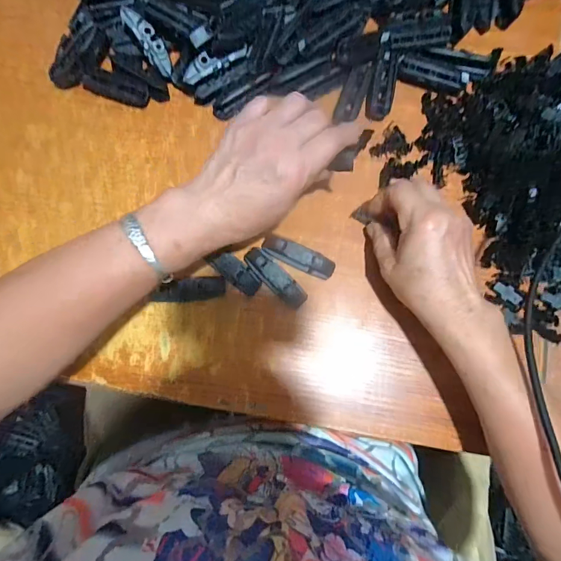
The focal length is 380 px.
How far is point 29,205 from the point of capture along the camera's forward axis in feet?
1.281

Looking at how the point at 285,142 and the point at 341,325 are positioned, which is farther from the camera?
the point at 341,325

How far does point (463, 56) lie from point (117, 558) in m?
0.509

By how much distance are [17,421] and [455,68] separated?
94.2 centimetres

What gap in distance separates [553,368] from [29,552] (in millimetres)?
429

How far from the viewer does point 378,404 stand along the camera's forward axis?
35.3 centimetres

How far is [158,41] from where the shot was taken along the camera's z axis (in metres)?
0.384

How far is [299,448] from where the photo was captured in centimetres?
39.0

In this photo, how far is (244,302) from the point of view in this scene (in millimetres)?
372

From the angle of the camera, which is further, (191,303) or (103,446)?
(103,446)

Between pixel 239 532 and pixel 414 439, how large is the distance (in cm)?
18.5

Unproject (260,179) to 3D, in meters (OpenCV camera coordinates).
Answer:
(-0.015, -0.074, 0.276)

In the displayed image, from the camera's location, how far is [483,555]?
20.13 inches

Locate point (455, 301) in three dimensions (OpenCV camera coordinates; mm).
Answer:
(135, 16, 290)

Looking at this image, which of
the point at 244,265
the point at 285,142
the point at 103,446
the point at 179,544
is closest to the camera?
the point at 179,544

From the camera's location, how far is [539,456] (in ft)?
0.864

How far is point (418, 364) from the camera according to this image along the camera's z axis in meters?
0.358

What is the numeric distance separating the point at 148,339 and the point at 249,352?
0.099m

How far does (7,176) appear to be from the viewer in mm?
394

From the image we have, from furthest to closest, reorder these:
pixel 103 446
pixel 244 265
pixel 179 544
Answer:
pixel 103 446, pixel 244 265, pixel 179 544

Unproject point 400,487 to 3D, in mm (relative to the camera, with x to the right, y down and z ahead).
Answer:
(130, 224, 408)

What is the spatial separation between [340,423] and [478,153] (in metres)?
0.289

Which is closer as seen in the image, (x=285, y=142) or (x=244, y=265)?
(x=285, y=142)
